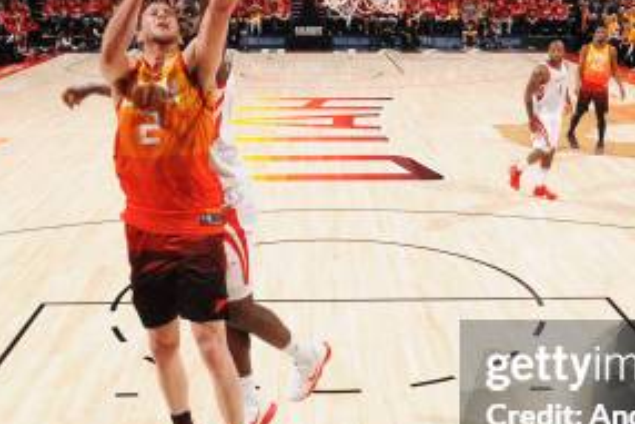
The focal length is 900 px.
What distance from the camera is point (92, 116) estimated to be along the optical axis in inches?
594

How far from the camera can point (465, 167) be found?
1096cm

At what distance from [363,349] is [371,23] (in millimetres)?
21859

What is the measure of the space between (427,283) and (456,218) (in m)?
1.89

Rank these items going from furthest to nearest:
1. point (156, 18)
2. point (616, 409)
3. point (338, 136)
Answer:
point (338, 136) > point (616, 409) > point (156, 18)

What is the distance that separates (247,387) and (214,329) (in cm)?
89

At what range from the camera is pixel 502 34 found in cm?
2639

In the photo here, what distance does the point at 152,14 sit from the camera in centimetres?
366

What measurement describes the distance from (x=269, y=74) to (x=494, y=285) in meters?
14.2

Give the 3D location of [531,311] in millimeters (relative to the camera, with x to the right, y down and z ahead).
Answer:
(1515, 707, 6287)

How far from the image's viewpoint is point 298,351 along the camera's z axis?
4.81 meters

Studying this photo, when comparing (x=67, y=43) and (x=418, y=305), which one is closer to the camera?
(x=418, y=305)

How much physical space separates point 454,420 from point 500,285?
85.5 inches

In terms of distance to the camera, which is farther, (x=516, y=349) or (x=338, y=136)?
(x=338, y=136)

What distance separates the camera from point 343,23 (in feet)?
89.0

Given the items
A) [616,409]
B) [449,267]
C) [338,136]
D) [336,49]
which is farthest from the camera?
[336,49]

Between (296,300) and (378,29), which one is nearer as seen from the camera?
(296,300)

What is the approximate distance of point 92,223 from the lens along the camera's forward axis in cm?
873

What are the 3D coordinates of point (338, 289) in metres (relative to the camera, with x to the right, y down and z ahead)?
(0.16, 0.60, 6.84)

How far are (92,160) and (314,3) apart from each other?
53.9 feet

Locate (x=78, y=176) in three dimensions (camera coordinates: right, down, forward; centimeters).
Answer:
(-283, -42, 1075)

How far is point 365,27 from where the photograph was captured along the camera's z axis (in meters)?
26.7

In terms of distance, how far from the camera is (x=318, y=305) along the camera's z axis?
6.51 metres
